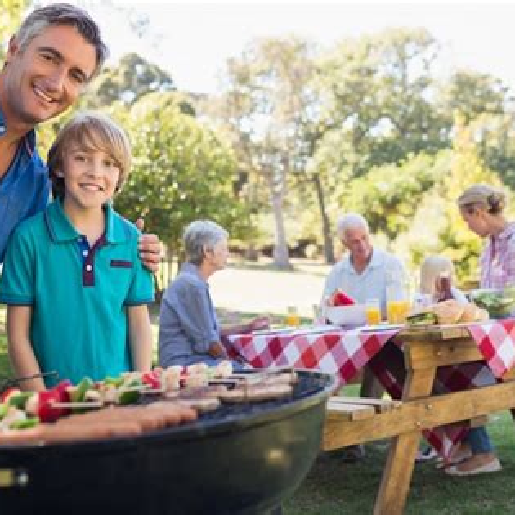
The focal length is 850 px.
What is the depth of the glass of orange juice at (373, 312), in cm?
501.6
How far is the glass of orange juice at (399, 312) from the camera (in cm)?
495.7
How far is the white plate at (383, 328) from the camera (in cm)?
456.2
